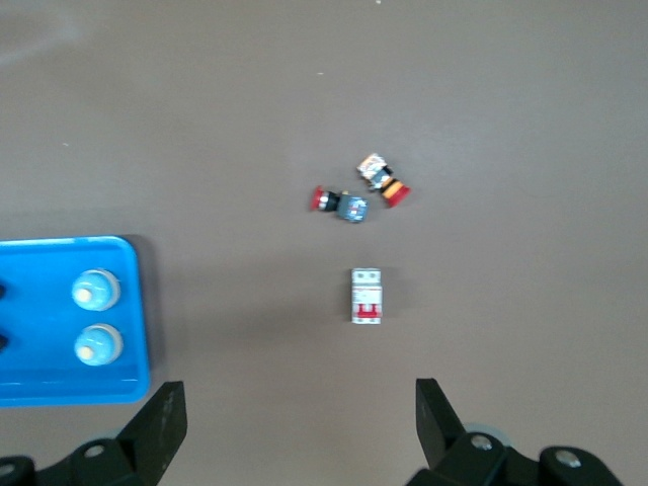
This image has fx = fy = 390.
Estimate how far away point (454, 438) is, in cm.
11.2
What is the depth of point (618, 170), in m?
0.56
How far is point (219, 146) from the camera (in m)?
0.58
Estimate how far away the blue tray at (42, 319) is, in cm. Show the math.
Actual size ≈ 26.5 cm
Edge pixels: (70, 238), (75, 403)
Apparent size = sqrt((75 - 70)^2 + (403 - 238)^2) = 165 px
Distance = focal length * actual size / apparent size = 390 * 26.5 / 165 = 62.6 cm
